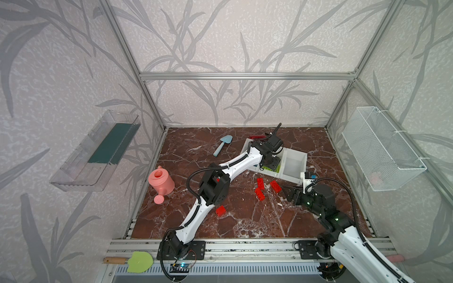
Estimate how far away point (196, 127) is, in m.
1.23
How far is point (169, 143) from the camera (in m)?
1.14
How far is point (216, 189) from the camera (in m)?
0.57
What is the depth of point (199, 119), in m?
1.23
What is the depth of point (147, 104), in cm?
107.6
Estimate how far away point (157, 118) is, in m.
1.17
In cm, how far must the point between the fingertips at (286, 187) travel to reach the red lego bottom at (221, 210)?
33.3
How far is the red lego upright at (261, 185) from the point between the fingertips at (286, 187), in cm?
15.5
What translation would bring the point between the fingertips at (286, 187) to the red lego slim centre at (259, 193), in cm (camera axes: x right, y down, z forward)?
-11.9, 5.2, 7.6
